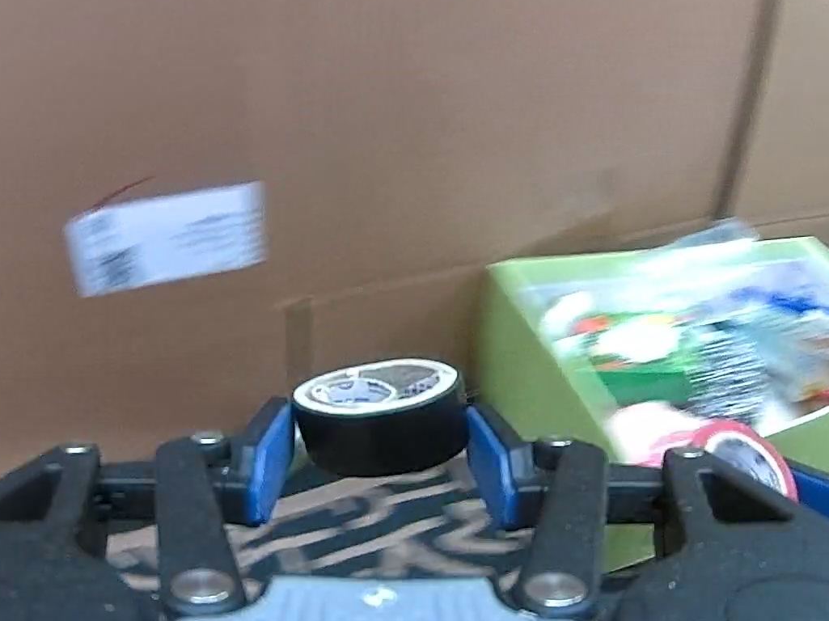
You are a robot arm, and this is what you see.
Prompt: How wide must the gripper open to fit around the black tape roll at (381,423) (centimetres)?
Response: approx. 3.9 cm

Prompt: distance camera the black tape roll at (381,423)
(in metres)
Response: approx. 0.129 m

